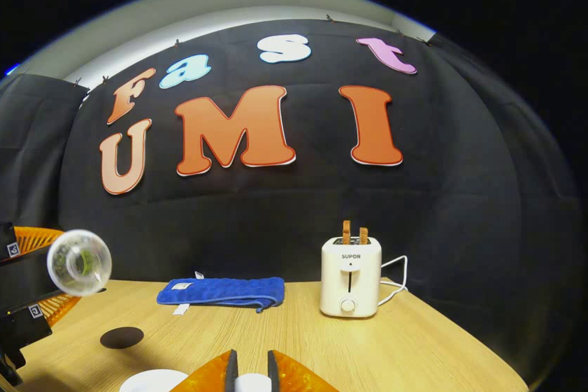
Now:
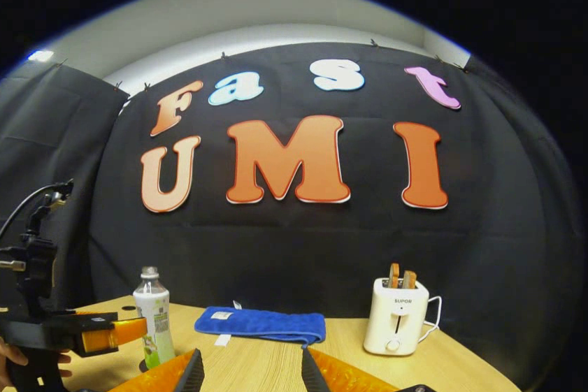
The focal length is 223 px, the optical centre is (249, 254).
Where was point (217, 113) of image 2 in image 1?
[167, 95]
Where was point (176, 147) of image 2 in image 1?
[130, 131]
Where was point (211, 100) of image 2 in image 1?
[162, 84]
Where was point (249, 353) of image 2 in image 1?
[203, 320]
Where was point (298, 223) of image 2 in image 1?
[247, 188]
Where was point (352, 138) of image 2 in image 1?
[295, 103]
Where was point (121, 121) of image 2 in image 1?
[81, 114]
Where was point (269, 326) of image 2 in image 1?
[225, 292]
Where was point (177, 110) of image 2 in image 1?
[131, 97]
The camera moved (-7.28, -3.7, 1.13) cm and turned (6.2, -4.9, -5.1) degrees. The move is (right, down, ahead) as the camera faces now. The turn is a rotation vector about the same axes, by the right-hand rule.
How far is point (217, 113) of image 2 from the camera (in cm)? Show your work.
Match in image 1: (167, 95)
Lens distortion: too large to triangulate
Depth by eye ≈ 63.0 cm
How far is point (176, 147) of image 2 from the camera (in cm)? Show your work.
Match in image 1: (130, 131)
Lens distortion: too large to triangulate
Depth by eye ≈ 68.6 cm
